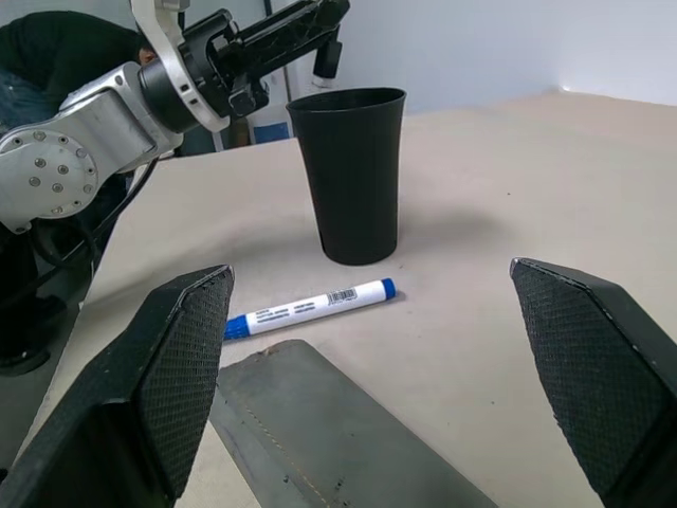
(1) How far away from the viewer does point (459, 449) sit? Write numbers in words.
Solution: eighteen centimetres
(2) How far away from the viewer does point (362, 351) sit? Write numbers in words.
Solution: twenty-four centimetres
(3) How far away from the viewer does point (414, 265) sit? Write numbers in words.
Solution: thirty-two centimetres
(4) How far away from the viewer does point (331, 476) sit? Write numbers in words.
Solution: fifteen centimetres
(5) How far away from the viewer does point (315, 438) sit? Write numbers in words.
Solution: seventeen centimetres
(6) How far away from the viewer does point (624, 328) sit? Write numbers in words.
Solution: seven centimetres
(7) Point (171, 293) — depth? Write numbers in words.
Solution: eight centimetres
